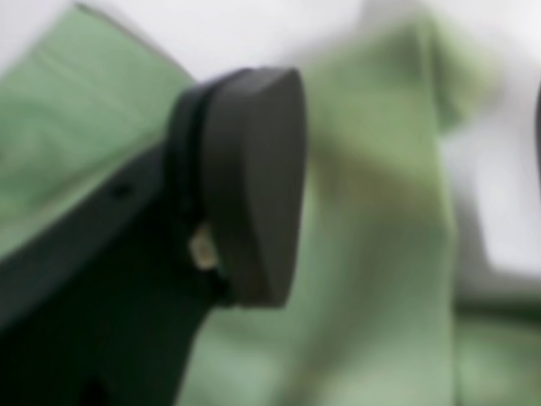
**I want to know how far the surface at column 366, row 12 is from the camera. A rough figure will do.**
It's roughly 7in from the lens.

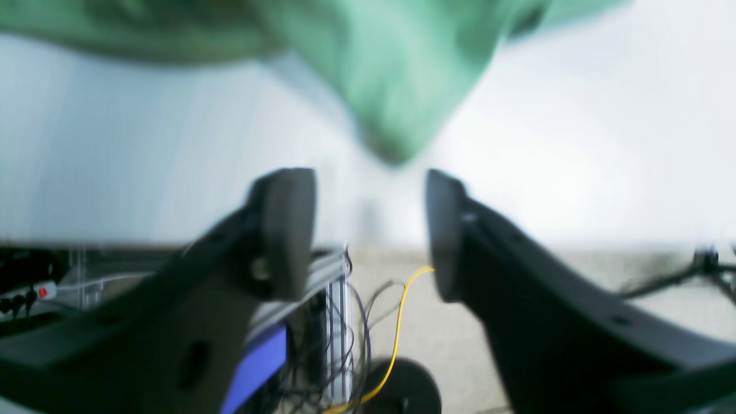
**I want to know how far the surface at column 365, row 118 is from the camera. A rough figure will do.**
It's roughly 6in from the lens.

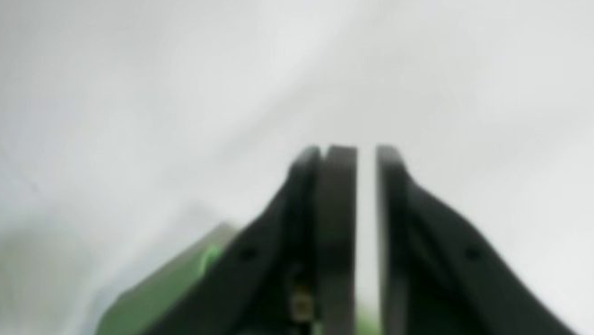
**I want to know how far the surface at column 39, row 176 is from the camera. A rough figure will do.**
It's roughly 9in from the lens.

